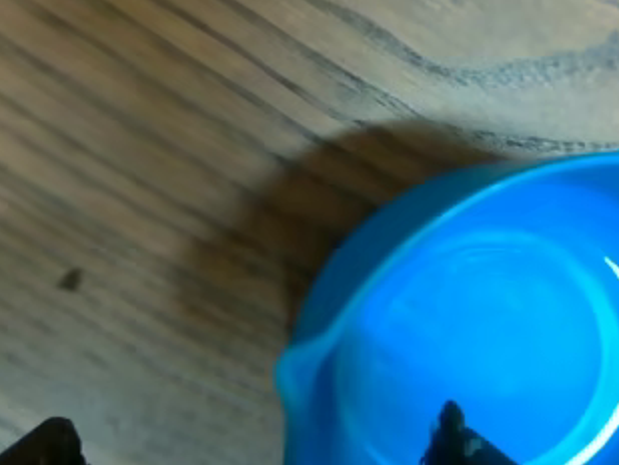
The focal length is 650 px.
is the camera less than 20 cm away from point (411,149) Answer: Yep.
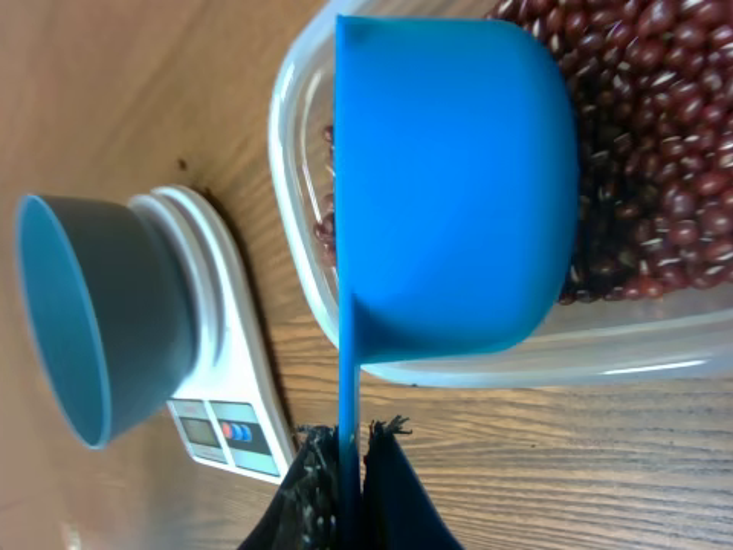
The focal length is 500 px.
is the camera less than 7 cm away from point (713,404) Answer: Nope.
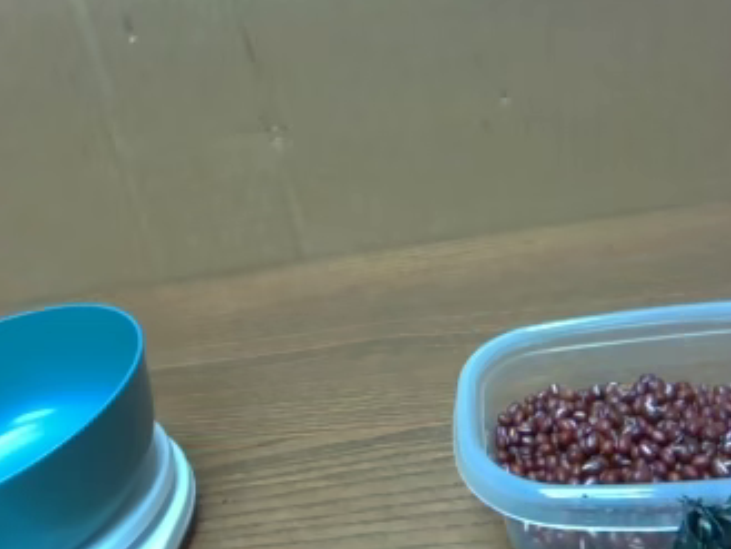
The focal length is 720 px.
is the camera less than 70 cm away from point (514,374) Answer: Yep.
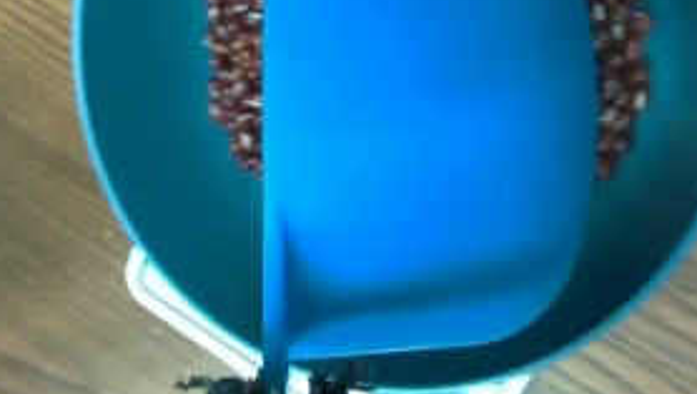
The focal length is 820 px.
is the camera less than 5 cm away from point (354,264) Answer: Nope.
